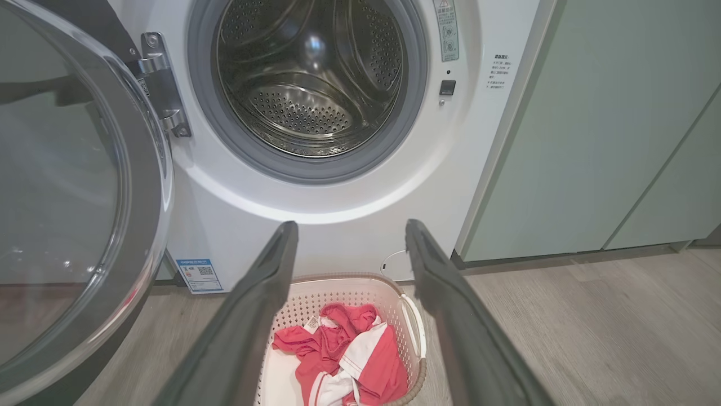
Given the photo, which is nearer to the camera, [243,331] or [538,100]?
[243,331]

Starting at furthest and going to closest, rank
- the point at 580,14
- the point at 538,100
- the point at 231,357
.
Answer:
1. the point at 538,100
2. the point at 580,14
3. the point at 231,357

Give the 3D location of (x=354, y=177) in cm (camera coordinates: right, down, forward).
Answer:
(-1.0, -3.0, 51.2)

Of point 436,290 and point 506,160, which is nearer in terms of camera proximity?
point 436,290

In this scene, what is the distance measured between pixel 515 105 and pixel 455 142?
11.3 centimetres

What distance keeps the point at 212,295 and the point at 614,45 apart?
91.9 centimetres

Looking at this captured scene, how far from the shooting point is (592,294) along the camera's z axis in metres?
0.715

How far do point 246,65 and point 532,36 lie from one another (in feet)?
2.066

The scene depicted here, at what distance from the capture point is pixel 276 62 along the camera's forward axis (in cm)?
72.7

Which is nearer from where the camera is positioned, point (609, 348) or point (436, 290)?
point (436, 290)

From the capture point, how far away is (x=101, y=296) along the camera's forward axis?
0.801 ft

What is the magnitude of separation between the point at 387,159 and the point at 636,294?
2.664 ft

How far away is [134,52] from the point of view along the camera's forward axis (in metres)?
0.315

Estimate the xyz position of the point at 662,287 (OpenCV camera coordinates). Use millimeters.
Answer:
(856, 263, 736)

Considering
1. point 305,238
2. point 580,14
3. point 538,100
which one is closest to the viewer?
point 580,14

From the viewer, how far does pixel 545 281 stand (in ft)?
2.441

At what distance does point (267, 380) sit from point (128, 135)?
0.477m

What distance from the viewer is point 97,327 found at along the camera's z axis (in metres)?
0.205

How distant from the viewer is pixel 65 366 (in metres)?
0.179

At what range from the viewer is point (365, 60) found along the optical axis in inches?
28.72

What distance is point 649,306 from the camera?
68.8 cm

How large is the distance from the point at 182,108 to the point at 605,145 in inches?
29.03

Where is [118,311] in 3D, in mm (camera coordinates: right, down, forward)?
(-192, 93, 213)
